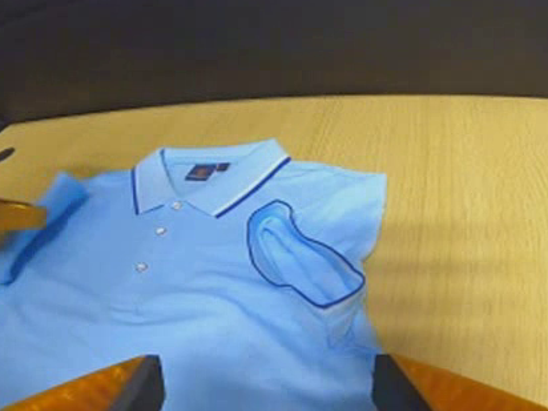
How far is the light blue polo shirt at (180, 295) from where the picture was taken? 13.7 in
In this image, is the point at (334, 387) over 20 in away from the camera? no
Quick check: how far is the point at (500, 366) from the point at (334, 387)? 4.5 in
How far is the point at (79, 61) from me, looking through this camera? 21.4 in
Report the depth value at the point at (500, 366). 9.4 in
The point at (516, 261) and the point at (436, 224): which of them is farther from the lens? the point at (436, 224)
